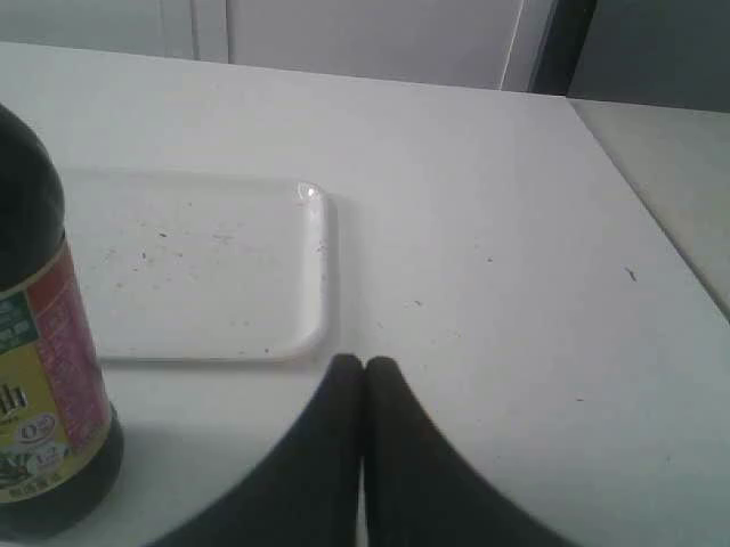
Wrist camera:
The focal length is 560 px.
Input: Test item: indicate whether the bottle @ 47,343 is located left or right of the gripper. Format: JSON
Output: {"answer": "left"}
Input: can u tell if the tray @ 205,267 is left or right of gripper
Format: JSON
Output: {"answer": "left"}
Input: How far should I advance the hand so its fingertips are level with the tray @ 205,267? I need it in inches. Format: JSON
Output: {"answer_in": 10}
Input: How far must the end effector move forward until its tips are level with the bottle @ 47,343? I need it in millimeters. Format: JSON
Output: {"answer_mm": 57}
